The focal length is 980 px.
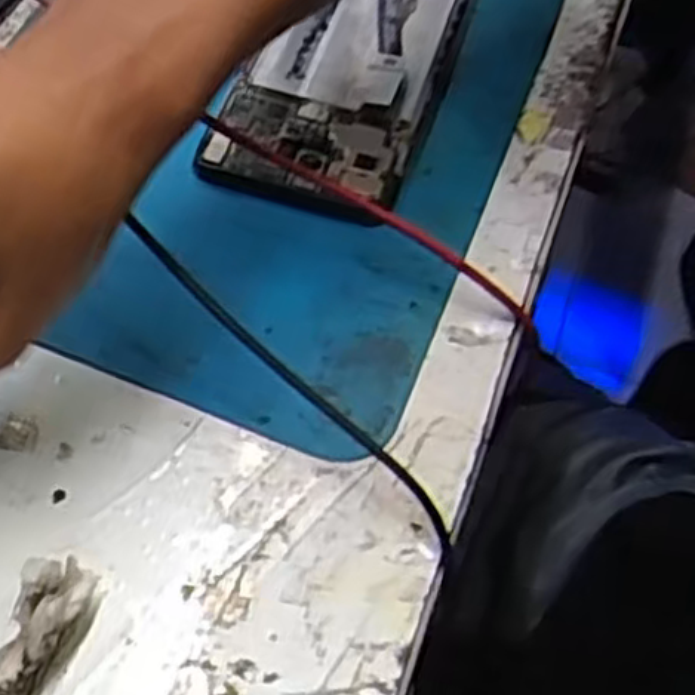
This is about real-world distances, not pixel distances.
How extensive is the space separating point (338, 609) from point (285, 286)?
110 millimetres

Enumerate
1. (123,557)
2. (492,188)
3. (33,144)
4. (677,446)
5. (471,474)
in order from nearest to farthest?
(33,144), (123,557), (471,474), (492,188), (677,446)

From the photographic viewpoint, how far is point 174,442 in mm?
295

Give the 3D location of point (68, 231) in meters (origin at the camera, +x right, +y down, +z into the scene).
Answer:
(-0.066, -0.027, 0.225)

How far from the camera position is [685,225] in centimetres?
150.9

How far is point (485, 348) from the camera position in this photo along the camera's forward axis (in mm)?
329

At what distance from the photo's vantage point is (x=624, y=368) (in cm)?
141.6

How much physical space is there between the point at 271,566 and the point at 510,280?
134mm

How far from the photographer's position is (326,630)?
27.1cm

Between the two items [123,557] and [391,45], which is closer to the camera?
[123,557]

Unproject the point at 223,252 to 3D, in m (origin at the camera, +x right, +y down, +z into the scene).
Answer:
(-0.043, -0.033, 0.338)

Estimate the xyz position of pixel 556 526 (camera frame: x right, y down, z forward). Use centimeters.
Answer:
(13.0, 11.3, 65.1)

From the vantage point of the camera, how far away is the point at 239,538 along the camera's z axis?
0.921 ft

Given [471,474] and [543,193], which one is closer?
[471,474]

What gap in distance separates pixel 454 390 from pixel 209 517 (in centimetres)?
8.9

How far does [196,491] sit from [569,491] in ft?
1.426

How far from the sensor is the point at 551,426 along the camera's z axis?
2.369 feet

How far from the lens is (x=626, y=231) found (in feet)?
5.015

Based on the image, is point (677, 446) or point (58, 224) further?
point (677, 446)

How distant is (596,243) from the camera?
5.009ft

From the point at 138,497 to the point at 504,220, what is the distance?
166 millimetres

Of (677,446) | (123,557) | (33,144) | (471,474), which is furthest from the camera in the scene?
(677,446)

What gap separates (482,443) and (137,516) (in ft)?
0.354
